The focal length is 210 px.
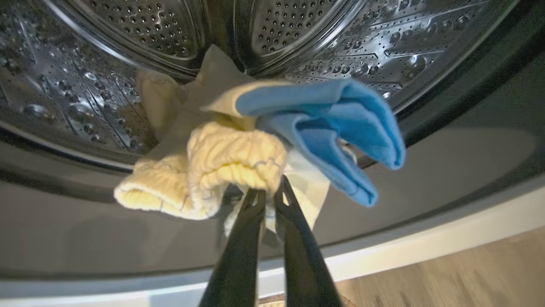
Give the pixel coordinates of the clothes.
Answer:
(221,158)

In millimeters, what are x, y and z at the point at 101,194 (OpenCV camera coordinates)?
(-121, 32, 143)

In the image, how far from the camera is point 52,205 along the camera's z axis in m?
0.12

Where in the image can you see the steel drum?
[298, 33]

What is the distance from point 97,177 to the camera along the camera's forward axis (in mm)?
150

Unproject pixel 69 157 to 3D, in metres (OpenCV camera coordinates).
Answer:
(-0.147, 0.007, 0.144)

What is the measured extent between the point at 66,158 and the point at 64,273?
0.264 feet

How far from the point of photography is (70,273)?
0.345 ft

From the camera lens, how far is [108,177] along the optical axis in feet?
0.51

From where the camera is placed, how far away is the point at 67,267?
105 mm

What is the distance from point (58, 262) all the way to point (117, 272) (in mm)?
30

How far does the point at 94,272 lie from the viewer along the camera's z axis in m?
0.11

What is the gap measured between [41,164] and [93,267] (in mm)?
75

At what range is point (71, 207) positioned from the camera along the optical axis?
4.87 inches

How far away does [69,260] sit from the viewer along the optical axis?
108 millimetres
